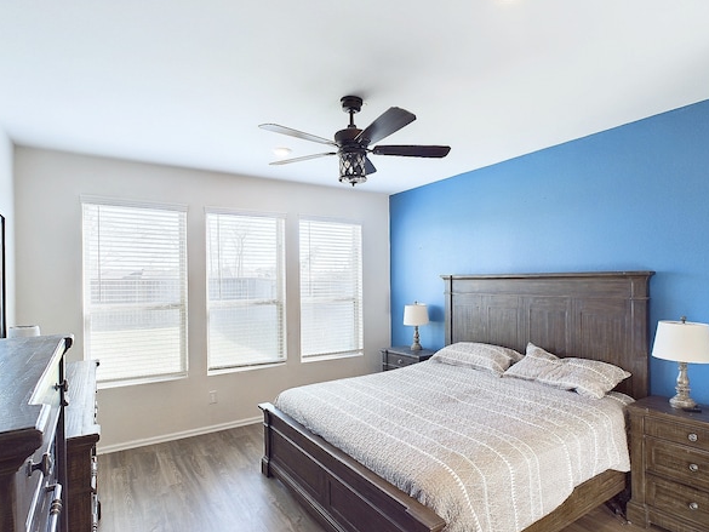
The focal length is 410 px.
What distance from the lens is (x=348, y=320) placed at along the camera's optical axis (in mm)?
5223

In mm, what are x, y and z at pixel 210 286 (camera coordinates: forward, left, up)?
(4279, 1478, -213)

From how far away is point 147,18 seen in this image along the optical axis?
1.81 metres

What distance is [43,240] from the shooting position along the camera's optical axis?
354cm

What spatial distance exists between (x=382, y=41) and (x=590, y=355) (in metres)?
2.78

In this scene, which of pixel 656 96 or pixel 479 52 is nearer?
pixel 479 52

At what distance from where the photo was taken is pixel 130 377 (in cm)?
386

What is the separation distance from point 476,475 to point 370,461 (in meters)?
0.55

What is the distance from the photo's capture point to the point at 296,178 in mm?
4571

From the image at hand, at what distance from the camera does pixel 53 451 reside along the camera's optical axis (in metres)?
1.30

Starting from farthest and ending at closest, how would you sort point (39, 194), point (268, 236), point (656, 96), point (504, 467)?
1. point (268, 236)
2. point (39, 194)
3. point (656, 96)
4. point (504, 467)

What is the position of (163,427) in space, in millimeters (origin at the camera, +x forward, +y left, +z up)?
(3954, 1815, -1532)

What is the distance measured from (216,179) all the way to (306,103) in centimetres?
201

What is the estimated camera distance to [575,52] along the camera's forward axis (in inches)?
81.2

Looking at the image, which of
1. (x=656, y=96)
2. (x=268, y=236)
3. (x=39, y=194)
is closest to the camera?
(x=656, y=96)

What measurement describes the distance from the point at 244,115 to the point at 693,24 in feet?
8.18

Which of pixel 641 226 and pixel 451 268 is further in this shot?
pixel 451 268

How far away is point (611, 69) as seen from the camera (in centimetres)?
223

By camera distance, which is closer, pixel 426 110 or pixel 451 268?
pixel 426 110

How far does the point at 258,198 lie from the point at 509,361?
303cm

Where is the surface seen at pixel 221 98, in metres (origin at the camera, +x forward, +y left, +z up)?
(2.59, 0.82, 1.03)

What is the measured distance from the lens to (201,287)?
4.20 m

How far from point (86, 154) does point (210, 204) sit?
1100 mm
